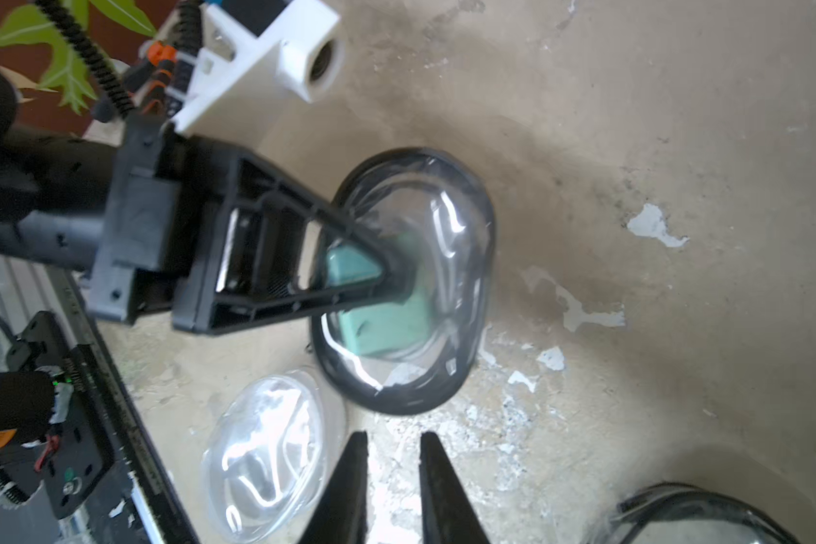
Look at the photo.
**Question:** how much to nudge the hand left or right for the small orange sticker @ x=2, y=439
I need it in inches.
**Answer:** 13.4 inches to the left.

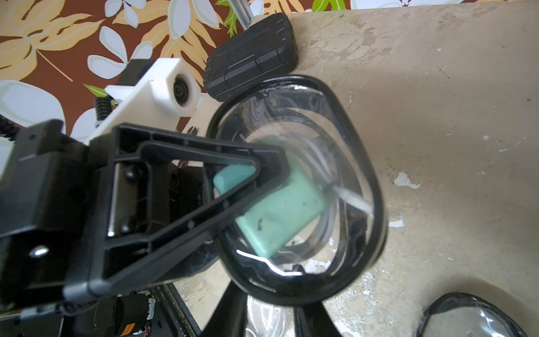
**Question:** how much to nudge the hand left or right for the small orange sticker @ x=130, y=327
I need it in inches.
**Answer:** 10.1 inches to the left.

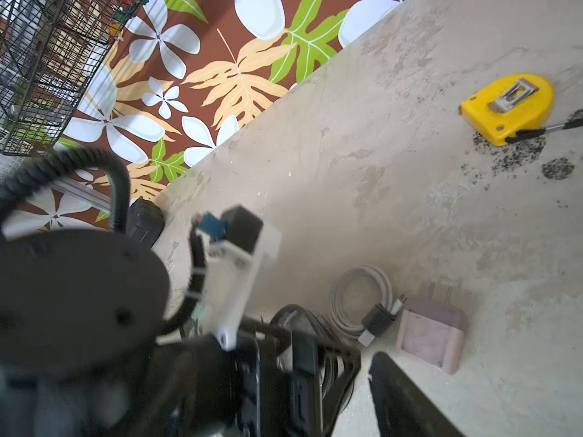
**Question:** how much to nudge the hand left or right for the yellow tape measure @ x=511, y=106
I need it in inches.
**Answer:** 8.0 inches to the right.

